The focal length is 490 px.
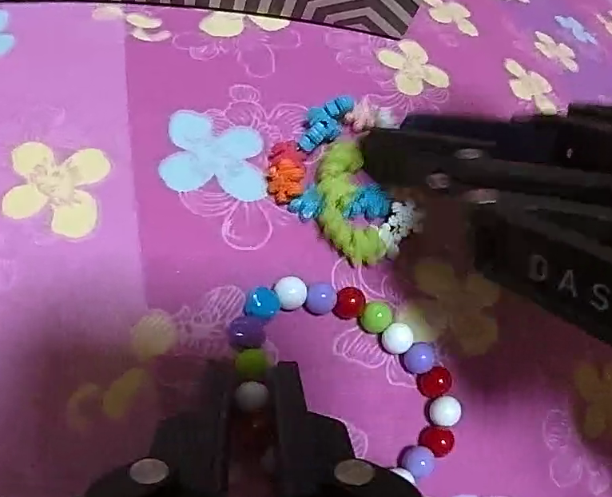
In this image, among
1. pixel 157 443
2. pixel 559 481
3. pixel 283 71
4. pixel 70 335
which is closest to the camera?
pixel 157 443

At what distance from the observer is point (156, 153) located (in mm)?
156

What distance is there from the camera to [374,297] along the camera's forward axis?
15.5 centimetres

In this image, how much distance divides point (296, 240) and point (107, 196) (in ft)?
0.20

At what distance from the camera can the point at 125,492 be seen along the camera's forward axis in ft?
0.23

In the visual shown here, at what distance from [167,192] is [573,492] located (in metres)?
0.18

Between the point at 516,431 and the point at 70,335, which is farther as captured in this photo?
the point at 516,431

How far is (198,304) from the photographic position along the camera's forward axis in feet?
0.45

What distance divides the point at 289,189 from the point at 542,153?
0.284 feet

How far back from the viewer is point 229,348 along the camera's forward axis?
0.439ft

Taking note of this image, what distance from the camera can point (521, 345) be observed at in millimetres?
164

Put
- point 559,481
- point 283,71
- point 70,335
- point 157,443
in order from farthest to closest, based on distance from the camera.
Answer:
point 283,71 → point 559,481 → point 70,335 → point 157,443

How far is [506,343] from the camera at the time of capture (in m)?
0.16

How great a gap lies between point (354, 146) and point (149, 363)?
0.323ft

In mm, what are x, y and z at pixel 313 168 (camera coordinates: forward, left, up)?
(169, -3, 27)

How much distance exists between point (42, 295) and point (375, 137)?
0.11m

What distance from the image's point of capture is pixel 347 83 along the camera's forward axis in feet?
0.66

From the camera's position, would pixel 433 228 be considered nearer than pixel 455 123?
No

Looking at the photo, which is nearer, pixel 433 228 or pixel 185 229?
pixel 185 229

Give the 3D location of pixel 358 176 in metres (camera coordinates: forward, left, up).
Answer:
(0.164, -0.018, 0.024)

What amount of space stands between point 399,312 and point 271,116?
0.09m

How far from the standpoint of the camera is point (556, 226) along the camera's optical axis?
94 millimetres

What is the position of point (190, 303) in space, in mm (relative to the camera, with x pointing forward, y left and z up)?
(137, 33, -16)
